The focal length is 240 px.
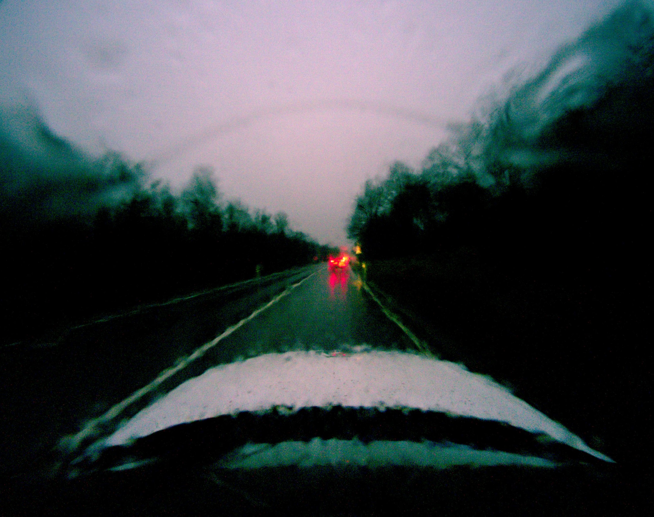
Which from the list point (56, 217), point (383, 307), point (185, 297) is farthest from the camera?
point (56, 217)

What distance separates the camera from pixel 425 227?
29.4m

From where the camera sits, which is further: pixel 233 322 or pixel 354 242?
pixel 354 242

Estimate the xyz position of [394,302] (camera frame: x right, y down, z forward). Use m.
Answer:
(2.11, 1.50, 8.25)

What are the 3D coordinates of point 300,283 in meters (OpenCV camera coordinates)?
(-1.86, 1.53, 14.64)

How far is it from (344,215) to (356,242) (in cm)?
430

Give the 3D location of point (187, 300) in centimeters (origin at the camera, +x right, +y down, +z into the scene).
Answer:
(-578, 172, 981)

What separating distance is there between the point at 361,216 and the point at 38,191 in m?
30.6

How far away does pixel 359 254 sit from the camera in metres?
35.5

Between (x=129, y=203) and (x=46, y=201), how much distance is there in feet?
17.9

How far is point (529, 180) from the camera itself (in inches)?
324

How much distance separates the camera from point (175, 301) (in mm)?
9201

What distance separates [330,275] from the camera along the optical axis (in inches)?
1032

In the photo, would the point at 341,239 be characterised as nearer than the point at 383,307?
No

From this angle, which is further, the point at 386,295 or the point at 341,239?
the point at 341,239

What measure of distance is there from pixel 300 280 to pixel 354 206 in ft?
70.6

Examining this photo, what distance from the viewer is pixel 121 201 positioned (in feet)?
59.2

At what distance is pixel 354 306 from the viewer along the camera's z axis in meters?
35.0

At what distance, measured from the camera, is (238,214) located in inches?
1643

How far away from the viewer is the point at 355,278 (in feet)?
117

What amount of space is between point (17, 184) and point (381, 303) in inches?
825

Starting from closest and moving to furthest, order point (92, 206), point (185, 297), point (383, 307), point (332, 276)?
1. point (383, 307)
2. point (185, 297)
3. point (92, 206)
4. point (332, 276)

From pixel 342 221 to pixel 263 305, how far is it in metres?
28.7
